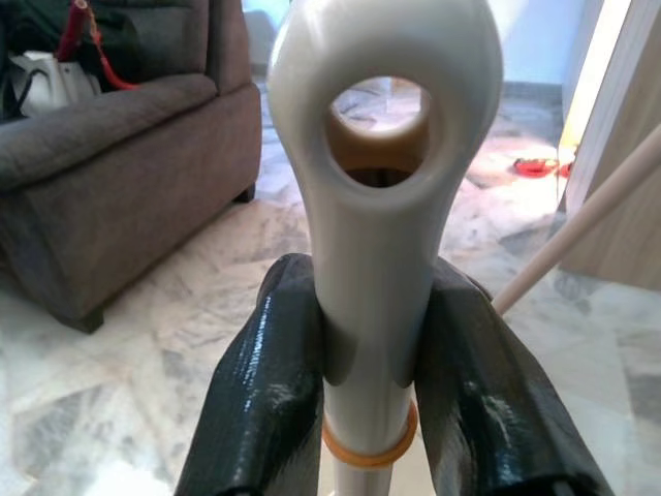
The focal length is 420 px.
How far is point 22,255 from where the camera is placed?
37.91 inches

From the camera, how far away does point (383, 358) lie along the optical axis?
7.7 cm

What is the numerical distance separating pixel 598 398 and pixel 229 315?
37.36 inches

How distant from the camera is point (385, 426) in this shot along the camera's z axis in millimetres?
98

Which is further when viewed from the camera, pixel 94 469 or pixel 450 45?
pixel 94 469

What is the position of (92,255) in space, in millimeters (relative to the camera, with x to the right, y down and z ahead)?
(-586, 36, 1005)

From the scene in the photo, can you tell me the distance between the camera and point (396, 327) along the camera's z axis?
0.073m

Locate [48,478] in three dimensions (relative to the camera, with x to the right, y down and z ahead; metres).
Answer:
(-0.575, 0.482, 0.829)

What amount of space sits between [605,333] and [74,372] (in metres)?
1.379

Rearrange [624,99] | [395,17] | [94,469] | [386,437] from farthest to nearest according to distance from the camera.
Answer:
[624,99] → [94,469] → [386,437] → [395,17]

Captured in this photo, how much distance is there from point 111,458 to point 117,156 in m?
0.676

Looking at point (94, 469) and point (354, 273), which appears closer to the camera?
point (354, 273)

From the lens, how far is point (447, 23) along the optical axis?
0.216 feet

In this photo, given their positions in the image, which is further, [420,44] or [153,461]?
[153,461]

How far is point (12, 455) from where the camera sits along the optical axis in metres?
0.868

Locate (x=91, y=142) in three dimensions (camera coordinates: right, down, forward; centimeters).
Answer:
(-54.0, -22.1, 92.3)

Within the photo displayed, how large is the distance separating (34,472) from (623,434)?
1.236 meters

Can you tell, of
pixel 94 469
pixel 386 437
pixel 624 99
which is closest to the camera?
pixel 386 437

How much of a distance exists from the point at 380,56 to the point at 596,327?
50.80 inches

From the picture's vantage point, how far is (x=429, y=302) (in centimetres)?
8.0

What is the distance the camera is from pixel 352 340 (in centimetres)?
7.4

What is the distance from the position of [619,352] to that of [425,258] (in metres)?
1.236

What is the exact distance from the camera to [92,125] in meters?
0.933
